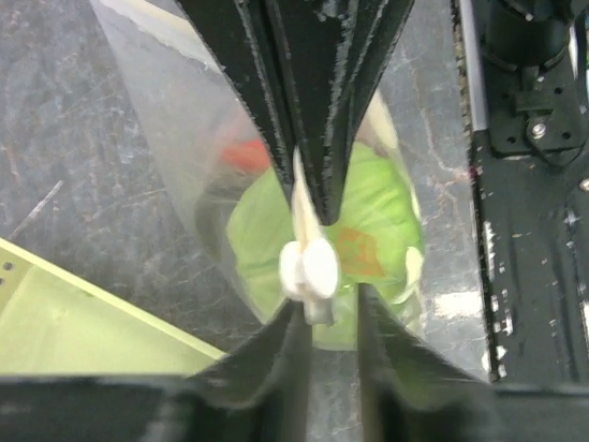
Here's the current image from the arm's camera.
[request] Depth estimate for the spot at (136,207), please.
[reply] around 42.3 cm
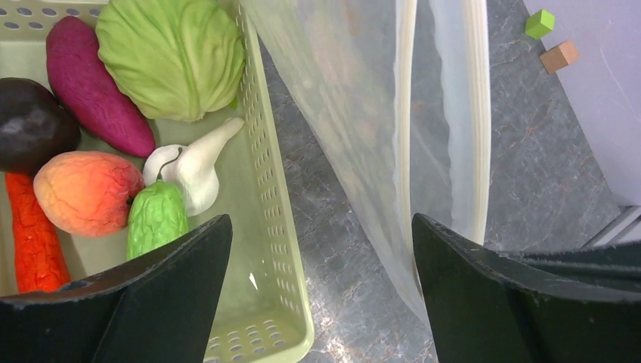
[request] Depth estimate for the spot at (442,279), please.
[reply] around 11.1 cm
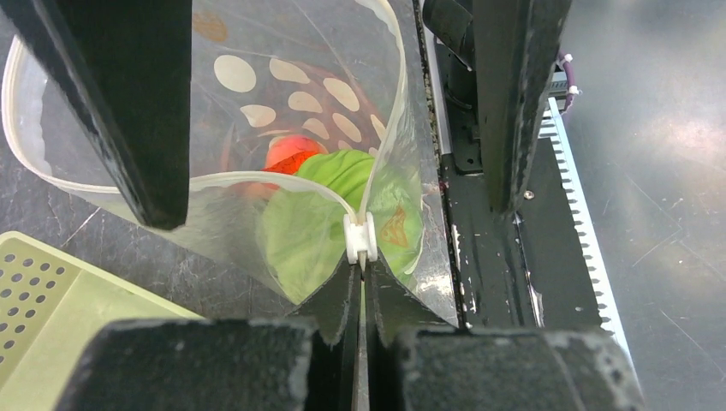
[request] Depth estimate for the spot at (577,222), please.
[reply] around 34.2 cm
